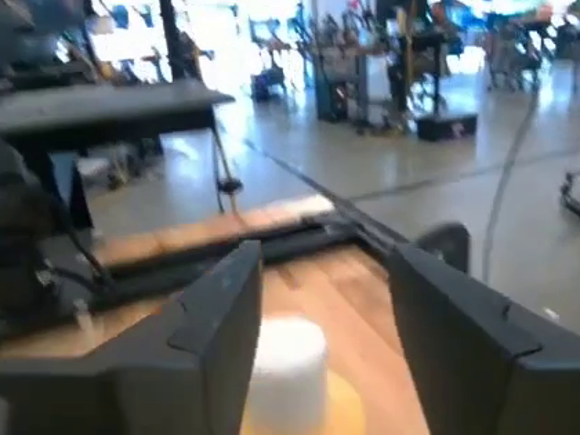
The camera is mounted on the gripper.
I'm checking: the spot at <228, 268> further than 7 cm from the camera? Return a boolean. True
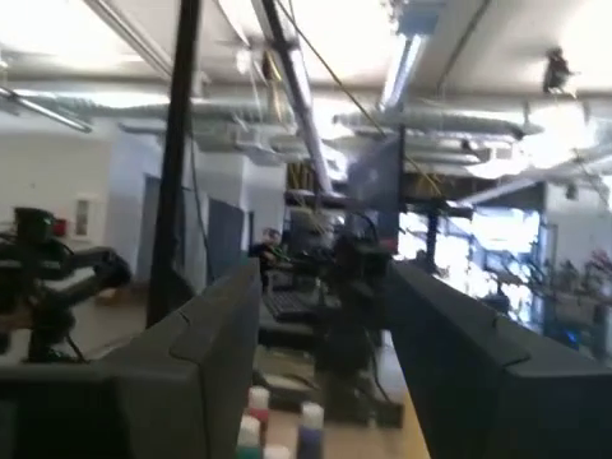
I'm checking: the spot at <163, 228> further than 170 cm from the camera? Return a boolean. False
